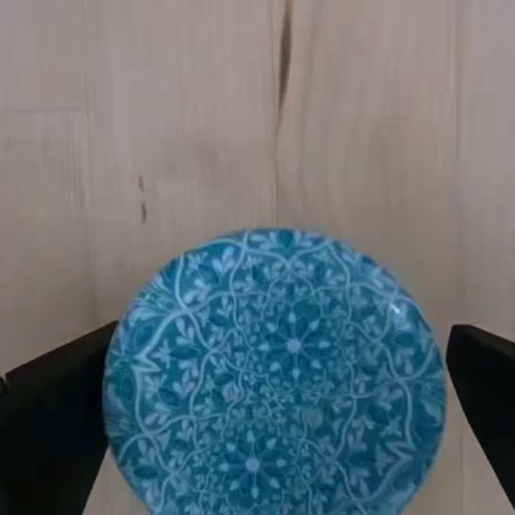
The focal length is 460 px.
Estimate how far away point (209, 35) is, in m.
0.123
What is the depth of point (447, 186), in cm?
12.3
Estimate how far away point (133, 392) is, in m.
0.084
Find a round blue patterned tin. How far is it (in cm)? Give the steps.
Pixel: (275, 391)
Endpoints: (106, 371), (442, 371)
Apparent size = 442 − 106 = 336 px
Physical size ≈ 6.3 cm
Distance from the camera = focal length × physical size ÷ apparent size = 460 × 6.3 ÷ 336 = 8.6 cm
